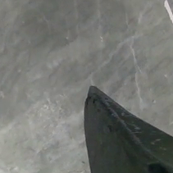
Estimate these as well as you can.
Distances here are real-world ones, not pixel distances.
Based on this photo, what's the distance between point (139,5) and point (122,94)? 62 millimetres
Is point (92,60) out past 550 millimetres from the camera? no
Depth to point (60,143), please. 255 millimetres
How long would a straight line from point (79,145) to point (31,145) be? 34 millimetres
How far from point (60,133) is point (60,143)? 8 millimetres
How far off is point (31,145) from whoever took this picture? 251 millimetres
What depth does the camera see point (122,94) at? 253 millimetres
